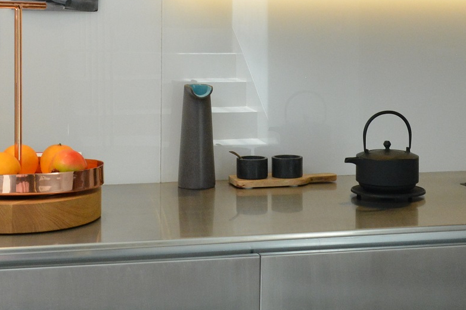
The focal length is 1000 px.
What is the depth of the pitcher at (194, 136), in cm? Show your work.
Edge pixels: (197, 83), (196, 189)
True span ~ 26.3 cm
Span in pixels = sqrt((197 - 196)**2 + (189 - 83)**2) = 106 px
Distance from the camera = focal length * true span / span in pixels = 1000 * 26.3 / 106 = 248.1 cm
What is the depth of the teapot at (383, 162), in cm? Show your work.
Edge pixels: (383, 110), (383, 195)
True span ~ 20.1 cm
Span in pixels = 195 - 110 = 85 px
Distance from the camera = focal length * true span / span in pixels = 1000 * 20.1 / 85 = 236.5 cm
